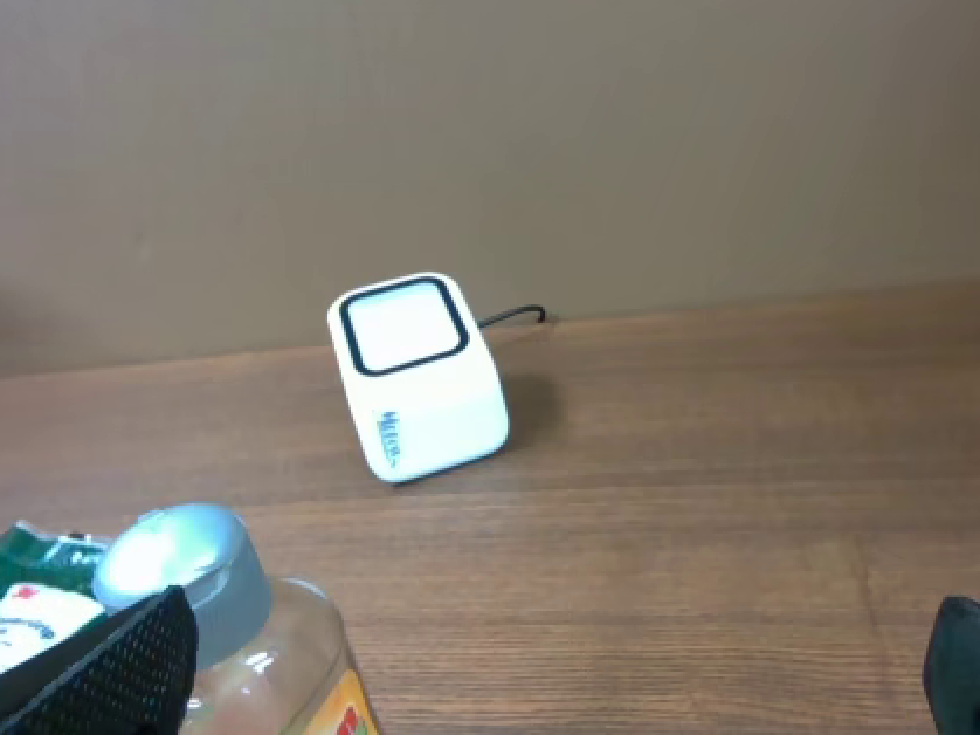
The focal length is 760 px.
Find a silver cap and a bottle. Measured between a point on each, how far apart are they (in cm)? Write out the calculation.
Silver cap: at (185, 546), depth ~ 16.0 cm
Bottle: at (279, 719), depth ~ 16.9 cm
Offset across the image ~ 4.4 cm
Depth offset = 16.9 - 16.0 = 0.9 cm
Straight-line distance = sqrt(offset across the image**2 + depth offset**2) = sqrt(4.4**2 + 0.9**2) = 4.5 cm
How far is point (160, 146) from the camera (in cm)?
60.4
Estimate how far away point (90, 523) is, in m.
0.474
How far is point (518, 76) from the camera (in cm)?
54.8
